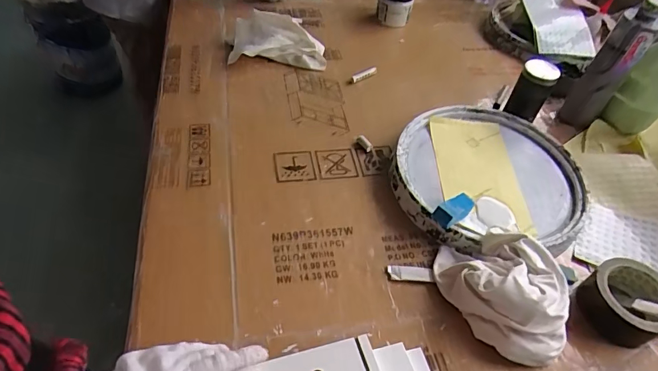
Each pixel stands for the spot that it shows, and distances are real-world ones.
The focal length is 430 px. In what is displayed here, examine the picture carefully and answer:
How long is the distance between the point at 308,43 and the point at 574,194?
51.9 centimetres

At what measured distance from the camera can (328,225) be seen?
59.5 centimetres

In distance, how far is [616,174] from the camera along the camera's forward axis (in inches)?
26.13

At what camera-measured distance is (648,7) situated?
60.0 cm

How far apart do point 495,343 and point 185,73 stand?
25.66 inches

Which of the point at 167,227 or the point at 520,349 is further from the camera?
the point at 167,227

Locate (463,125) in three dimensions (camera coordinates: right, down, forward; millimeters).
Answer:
(219, -98, 695)

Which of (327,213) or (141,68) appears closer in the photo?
(327,213)

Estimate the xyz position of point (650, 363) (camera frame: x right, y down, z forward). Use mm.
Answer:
(379, 210, 503)

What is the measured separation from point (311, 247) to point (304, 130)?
22.3cm

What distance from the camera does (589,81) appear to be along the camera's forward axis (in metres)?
0.695

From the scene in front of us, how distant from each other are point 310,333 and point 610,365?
0.357 meters

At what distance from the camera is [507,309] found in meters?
0.468

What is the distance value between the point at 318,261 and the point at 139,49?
0.750 metres

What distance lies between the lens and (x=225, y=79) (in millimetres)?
759

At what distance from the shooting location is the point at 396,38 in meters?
0.873

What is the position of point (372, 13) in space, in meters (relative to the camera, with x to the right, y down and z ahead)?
(0.096, -0.385, 0.954)

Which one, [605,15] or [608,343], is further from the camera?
[605,15]

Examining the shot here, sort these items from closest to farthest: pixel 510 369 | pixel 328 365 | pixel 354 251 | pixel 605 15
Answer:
pixel 328 365, pixel 510 369, pixel 354 251, pixel 605 15

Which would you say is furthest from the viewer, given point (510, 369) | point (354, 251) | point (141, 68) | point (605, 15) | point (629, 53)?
point (141, 68)

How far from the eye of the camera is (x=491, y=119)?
0.703 meters

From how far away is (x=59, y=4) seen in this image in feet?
4.409

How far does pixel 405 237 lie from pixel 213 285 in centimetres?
26.4
